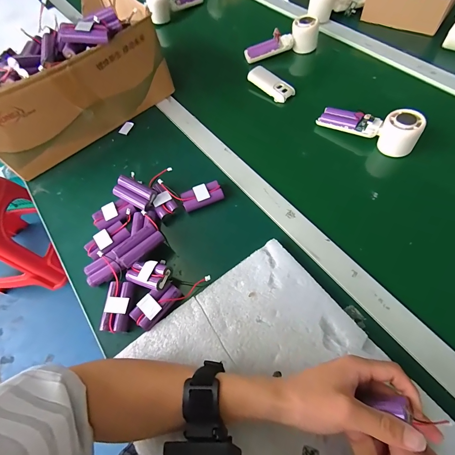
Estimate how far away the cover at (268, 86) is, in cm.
56.9
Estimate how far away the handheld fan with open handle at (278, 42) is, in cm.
62.8
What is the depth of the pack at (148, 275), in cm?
37.9
